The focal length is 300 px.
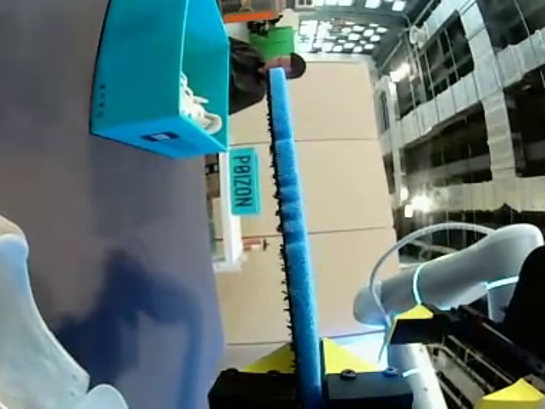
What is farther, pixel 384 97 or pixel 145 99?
pixel 384 97

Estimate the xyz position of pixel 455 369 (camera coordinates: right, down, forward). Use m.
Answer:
(3.644, 3.369, 4.647)

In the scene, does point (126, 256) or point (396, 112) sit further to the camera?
point (396, 112)

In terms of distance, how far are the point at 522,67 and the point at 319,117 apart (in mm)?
3370

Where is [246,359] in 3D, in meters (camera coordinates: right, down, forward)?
(-0.225, 1.166, 2.079)

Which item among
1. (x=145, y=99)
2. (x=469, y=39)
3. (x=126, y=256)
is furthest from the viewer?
(x=469, y=39)

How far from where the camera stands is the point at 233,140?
2560 mm

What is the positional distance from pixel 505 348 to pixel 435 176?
6.448m

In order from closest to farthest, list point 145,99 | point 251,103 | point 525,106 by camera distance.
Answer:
point 145,99 → point 251,103 → point 525,106

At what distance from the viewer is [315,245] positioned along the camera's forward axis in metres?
2.268

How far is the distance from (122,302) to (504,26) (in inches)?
216.83

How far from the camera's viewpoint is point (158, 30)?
0.347m

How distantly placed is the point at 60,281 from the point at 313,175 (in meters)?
2.228

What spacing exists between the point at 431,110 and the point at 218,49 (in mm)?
6104

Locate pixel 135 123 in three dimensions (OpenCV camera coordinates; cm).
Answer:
(-18.3, -10.7, 36.0)

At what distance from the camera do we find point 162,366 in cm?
50.1

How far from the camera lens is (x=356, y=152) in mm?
2421

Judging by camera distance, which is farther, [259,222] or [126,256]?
[259,222]

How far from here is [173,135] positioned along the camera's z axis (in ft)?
1.528

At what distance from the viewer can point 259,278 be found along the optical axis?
2.194 m

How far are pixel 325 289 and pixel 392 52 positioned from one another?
7.080m

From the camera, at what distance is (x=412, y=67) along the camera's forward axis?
19.751ft

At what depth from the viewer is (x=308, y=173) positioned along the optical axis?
2.414 meters
